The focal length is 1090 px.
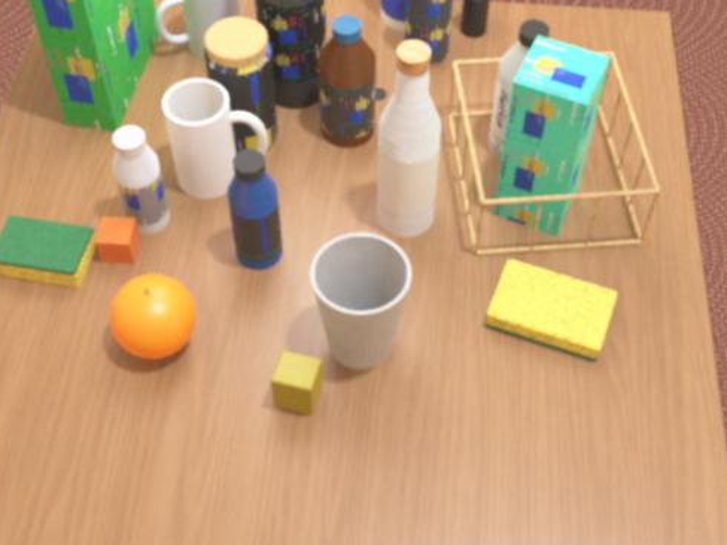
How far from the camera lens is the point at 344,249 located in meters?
1.000

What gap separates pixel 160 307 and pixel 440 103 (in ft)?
1.440

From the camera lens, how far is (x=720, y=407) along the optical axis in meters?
1.016

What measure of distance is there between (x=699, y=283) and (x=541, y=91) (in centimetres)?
27.4

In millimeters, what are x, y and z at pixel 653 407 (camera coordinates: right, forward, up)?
(270, 1016, -126)

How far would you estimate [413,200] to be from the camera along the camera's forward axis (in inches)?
42.80

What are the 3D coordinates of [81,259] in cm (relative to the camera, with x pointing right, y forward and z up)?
(-28.2, 108.6, 1.3)

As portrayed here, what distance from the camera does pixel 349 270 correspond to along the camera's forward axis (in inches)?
40.25

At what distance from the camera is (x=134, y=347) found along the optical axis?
3.296ft

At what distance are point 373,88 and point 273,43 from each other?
0.393 ft

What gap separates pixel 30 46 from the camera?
4.285 ft

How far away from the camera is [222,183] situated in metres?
1.155

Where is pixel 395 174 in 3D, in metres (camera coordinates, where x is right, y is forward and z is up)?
(0.031, 1.060, 0.096)

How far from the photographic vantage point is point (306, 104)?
4.078 feet

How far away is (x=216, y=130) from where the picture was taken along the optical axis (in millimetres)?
1092

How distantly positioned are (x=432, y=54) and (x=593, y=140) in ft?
0.702
